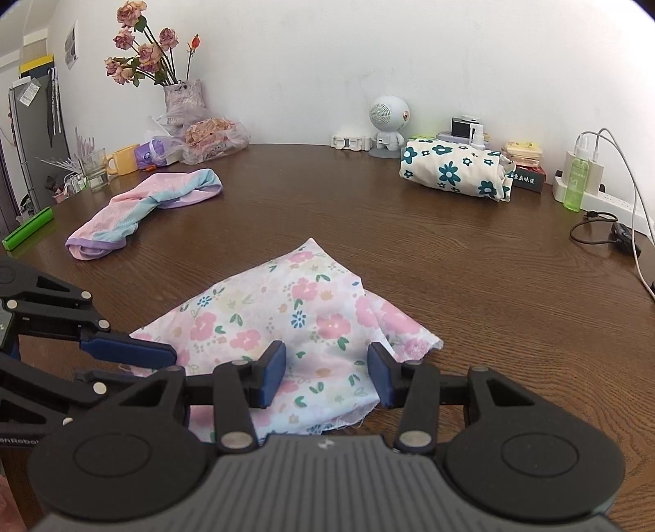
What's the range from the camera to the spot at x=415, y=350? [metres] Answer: 0.153
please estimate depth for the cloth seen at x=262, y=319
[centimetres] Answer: 16.4
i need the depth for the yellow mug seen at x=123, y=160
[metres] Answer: 0.719
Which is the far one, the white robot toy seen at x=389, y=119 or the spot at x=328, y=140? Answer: spot at x=328, y=140
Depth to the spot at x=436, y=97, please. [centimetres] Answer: 52.7
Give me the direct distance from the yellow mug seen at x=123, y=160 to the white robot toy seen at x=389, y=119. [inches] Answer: 29.8
